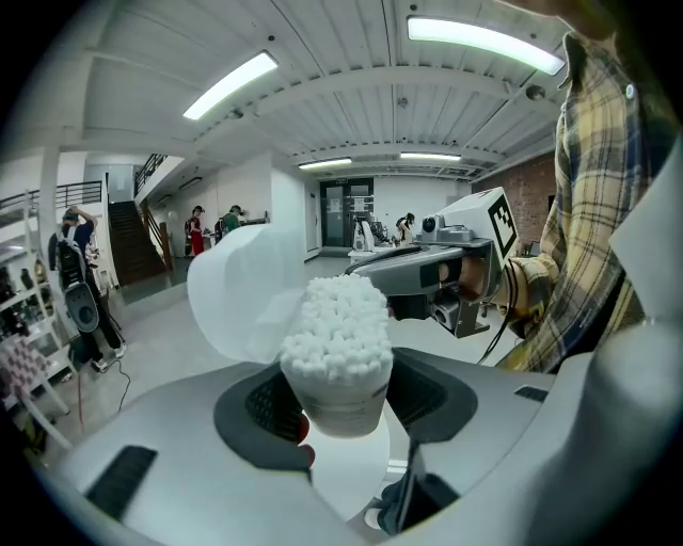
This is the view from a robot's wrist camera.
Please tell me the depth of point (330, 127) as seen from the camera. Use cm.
approx. 220.5 cm
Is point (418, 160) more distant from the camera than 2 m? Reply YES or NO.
YES
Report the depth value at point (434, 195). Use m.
approx. 4.224 m
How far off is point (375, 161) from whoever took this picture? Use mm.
approx. 3487 mm
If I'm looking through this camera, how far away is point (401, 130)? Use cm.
approx. 220.5 cm
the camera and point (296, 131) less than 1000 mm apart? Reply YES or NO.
NO
